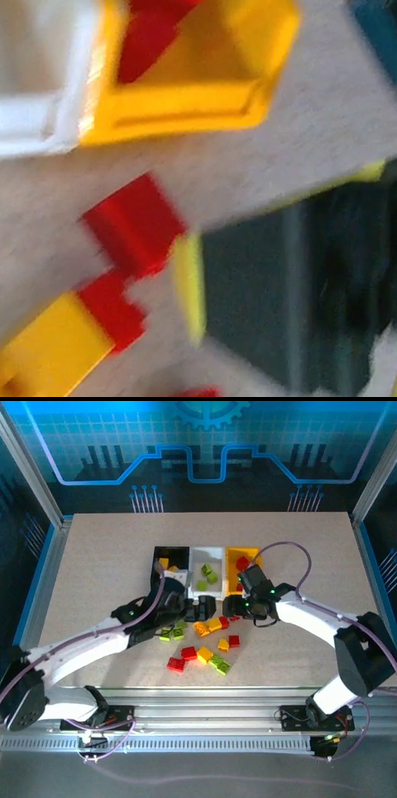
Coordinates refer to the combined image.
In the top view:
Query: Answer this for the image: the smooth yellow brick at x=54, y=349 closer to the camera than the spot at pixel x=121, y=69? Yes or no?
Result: Yes
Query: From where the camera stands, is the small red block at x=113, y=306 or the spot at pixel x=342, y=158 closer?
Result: The small red block at x=113, y=306
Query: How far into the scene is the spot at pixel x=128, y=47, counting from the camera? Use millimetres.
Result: 298 millimetres
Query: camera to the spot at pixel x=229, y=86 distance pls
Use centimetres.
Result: 30.5 centimetres
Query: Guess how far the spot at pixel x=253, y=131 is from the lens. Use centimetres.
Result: 37.1 centimetres
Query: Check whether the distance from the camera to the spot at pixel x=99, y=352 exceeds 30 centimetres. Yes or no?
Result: No
